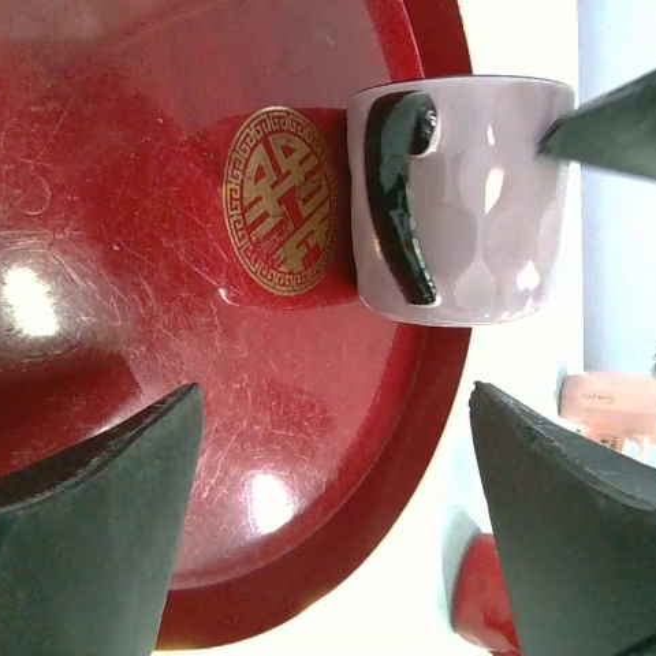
1. which way from the lilac mug is the gripper in the image, left or right?
Left.
2. Can you tell if your hand is to the right of the round red tray seen at (126, 176)? (yes/no)
Yes.
3. Will moving the gripper forward by 40 millimetres overshoot the lilac mug at the fingertips? (yes/no)
No.
